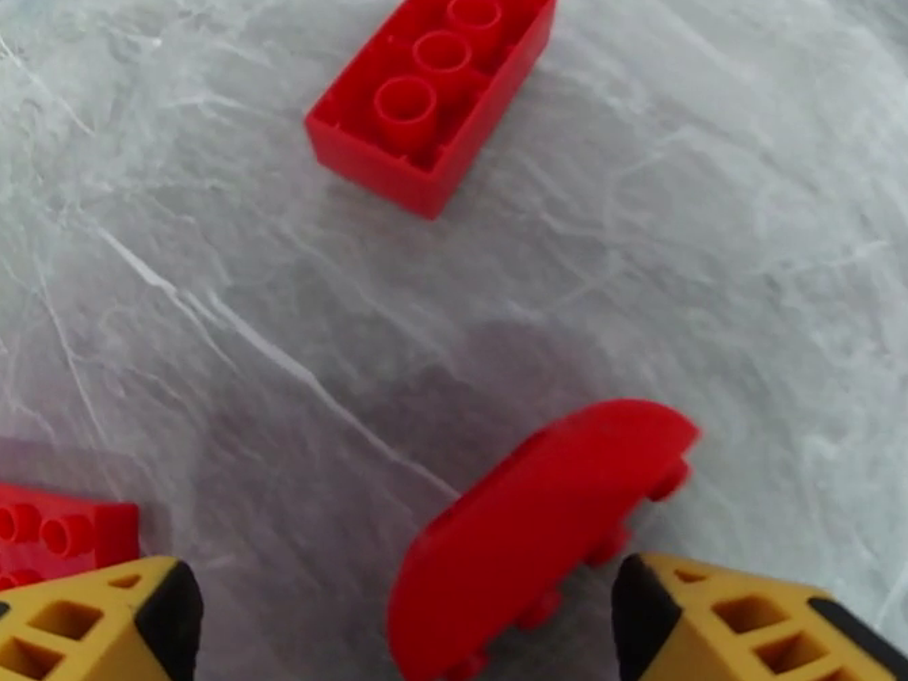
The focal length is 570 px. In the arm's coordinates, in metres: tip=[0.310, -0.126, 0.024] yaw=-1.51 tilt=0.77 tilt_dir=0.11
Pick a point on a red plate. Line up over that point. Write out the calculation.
Red plate: at (21, 533)
Going straight down, the gripper lands at: (424, 588)
Offset right in the picture ~ -0.086 m
Offset up in the picture ~ 0.000 m
Picture right, in the arm's axes = (cos(yaw), sin(yaw)) = (cos(-1.51), sin(-1.51)) = (0.061, -0.998)
Picture up, in the arm's axes = (-sin(yaw), cos(yaw)) = (0.998, 0.061)
Move = offset right * picture right + offset up * picture up = -0.086 * (0.061, -0.998) + 0.000 * (0.998, 0.061) = (-0.005, 0.086) m
New position = tip + move = (0.310, -0.126) + (-0.005, 0.086) = (0.305, -0.040) m
Length of the move = sqrt((-0.005)**2 + 0.086**2) = 0.086 m
Lined up already (within 0.02 m)? 0.086 >= 0.02, so no
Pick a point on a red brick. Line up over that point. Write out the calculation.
Red brick: at (432, 86)
Going straight down, the gripper lands at: (424, 588)
Offset right in the picture ~ 0.002 m
Offset up in the picture ~ 0.101 m
Picture right, in the arm's axes = (cos(yaw), sin(yaw)) = (cos(-1.51), sin(-1.51)) = (0.061, -0.998)
Picture up, in the arm's axes = (-sin(yaw), cos(yaw)) = (0.998, 0.061)
Move = offset right * picture right + offset up * picture up = 0.002 * (0.061, -0.998) + 0.101 * (0.998, 0.061) = (0.101, 0.004) m
New position = tip + move = (0.310, -0.126) + (0.101, 0.004) = (0.411, -0.122) m
Length of the move = sqrt(0.101**2 + 0.004**2) = 0.101 m
Lined up already (within 0.02 m)? 0.101 >= 0.02, so no
